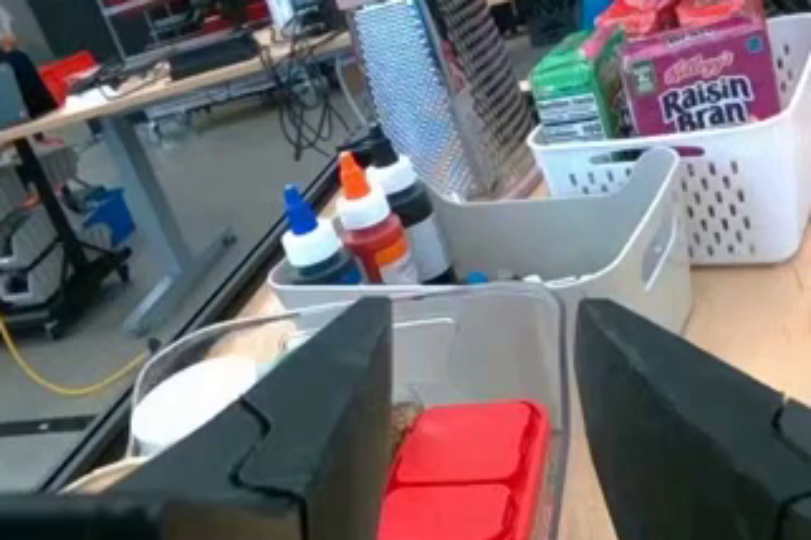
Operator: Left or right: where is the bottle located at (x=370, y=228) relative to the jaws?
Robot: left
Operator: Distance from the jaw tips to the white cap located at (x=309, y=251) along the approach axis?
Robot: approximately 290 millimetres
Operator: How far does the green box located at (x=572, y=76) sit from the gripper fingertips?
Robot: approximately 366 millimetres
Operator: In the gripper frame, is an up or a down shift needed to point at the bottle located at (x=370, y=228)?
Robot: down
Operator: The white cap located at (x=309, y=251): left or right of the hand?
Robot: left
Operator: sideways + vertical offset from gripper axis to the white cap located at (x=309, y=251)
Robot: 65 millimetres left; 113 millimetres down
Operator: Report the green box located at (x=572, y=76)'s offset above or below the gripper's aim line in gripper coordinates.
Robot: 36 millimetres down
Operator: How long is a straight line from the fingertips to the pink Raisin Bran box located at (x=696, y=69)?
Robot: approximately 363 millimetres
